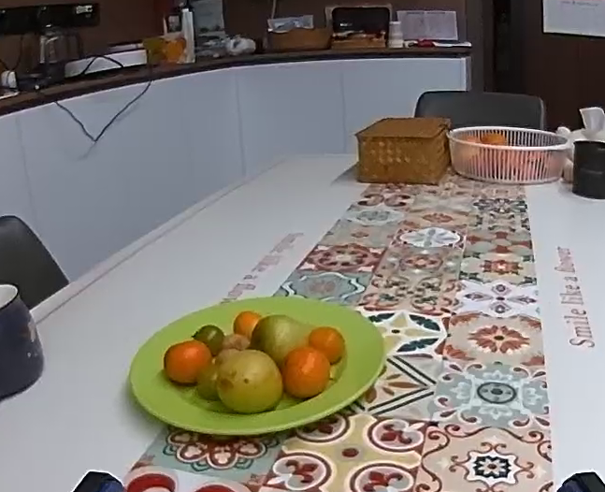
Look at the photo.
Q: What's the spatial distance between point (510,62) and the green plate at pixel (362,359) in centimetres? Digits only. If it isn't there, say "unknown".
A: 223
